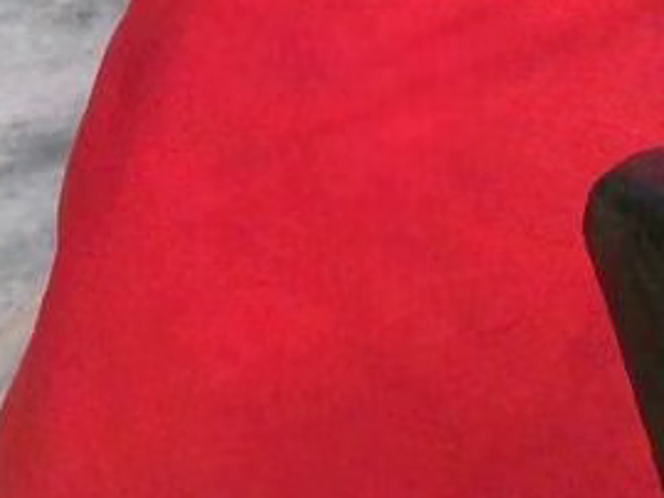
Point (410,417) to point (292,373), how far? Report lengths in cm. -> roughly 3.9 centimetres
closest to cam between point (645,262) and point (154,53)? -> point (645,262)
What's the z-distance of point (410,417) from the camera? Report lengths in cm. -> roughly 28.8 centimetres
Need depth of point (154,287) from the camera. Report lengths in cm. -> roughly 33.0 centimetres
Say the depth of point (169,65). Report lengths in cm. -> roughly 31.1 centimetres
